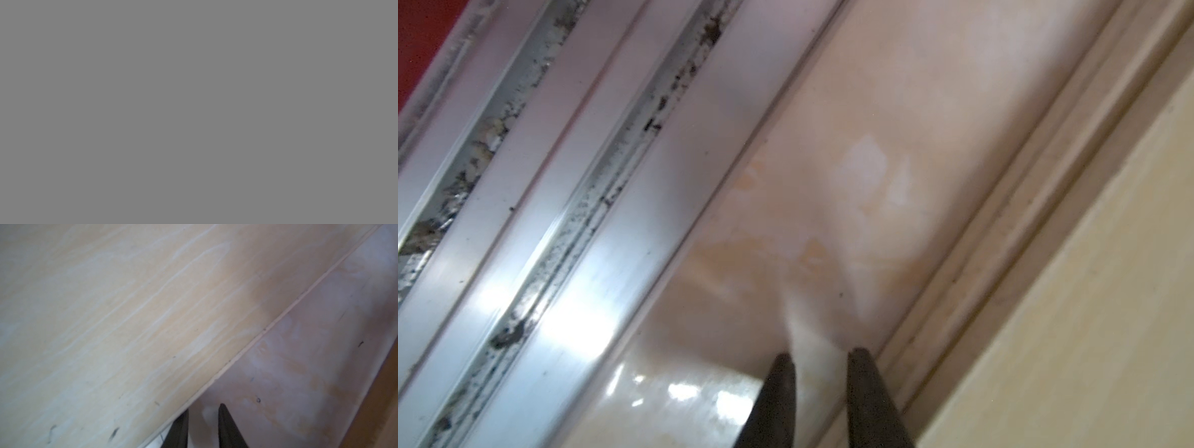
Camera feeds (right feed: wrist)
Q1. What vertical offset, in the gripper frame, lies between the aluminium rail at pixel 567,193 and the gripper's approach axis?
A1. 4.4 cm up

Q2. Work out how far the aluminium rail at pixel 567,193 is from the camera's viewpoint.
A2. about 9.1 cm

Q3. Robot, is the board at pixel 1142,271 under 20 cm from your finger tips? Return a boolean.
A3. true

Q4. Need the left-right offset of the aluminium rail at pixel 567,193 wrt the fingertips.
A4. 6.8 cm left

